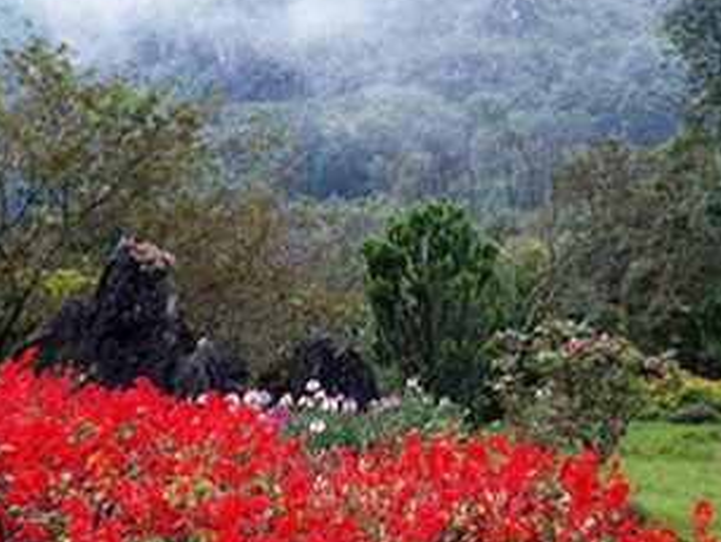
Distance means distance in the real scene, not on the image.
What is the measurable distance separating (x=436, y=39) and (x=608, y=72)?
17.1 meters

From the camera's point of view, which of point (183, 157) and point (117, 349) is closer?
point (117, 349)

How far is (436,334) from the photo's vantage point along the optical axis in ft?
37.9

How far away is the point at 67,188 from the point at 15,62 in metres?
1.19

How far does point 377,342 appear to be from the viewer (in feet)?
40.8

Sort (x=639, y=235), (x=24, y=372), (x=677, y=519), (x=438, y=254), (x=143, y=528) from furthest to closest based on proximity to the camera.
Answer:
1. (x=639, y=235)
2. (x=438, y=254)
3. (x=677, y=519)
4. (x=24, y=372)
5. (x=143, y=528)

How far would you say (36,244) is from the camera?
465 inches

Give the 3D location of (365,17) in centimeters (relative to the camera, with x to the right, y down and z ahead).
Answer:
(25, -1347, 7310)

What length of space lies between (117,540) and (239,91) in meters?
62.1

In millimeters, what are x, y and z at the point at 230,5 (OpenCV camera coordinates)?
(-6650, -13546, 70022)

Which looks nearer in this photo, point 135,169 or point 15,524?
point 15,524

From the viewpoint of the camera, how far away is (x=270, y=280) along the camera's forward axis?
12.7 metres

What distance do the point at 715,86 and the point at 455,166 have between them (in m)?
8.56

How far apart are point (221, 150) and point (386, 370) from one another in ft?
13.5

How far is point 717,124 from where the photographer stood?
20447mm

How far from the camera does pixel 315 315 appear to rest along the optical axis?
13160 mm

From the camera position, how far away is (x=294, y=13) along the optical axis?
70993 millimetres

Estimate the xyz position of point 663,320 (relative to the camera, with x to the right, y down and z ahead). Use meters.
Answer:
(4.15, 0.68, 19.03)

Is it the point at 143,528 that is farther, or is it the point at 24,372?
the point at 24,372

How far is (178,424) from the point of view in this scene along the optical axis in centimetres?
438

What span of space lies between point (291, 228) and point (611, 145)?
16.5 feet

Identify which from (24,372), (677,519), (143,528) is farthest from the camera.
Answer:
(677,519)

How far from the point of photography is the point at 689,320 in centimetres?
1923
